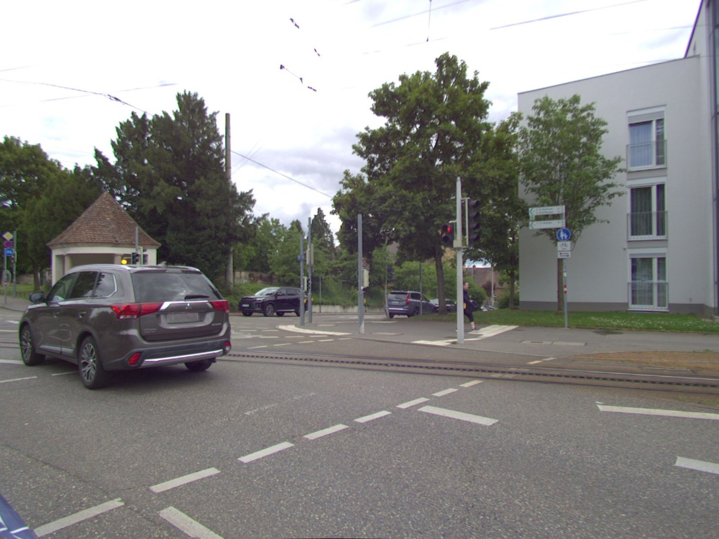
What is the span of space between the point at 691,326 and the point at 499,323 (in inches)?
217

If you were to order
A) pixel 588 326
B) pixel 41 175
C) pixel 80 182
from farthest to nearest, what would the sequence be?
pixel 41 175 > pixel 80 182 > pixel 588 326

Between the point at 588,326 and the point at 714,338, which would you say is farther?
the point at 588,326

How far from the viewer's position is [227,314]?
18.0ft

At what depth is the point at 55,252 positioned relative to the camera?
76.5ft

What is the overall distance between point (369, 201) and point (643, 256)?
1101 cm

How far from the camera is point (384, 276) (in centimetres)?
4291

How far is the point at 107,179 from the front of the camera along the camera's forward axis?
85.6 ft

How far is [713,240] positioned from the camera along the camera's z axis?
51.3 feet

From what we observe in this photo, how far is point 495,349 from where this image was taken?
10.2 metres

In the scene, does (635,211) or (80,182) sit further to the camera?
(80,182)

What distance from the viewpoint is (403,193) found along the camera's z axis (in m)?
16.0

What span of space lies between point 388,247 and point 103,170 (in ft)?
57.5

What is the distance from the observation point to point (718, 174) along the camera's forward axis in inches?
615

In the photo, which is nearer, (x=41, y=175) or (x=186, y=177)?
(x=186, y=177)

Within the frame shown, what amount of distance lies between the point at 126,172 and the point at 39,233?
5.85 meters

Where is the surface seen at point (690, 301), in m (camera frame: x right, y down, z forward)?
(12.39, 1.16, 17.43)

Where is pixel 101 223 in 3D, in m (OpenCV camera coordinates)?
(-13.52, -2.32, 22.88)

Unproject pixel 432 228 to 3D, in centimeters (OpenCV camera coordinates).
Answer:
(263, -143, 1627)

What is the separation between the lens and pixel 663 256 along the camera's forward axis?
17893mm

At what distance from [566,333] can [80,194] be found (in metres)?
25.6

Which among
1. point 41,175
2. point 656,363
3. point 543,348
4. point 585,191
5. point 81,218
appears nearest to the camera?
point 656,363

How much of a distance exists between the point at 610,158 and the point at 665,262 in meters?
4.49
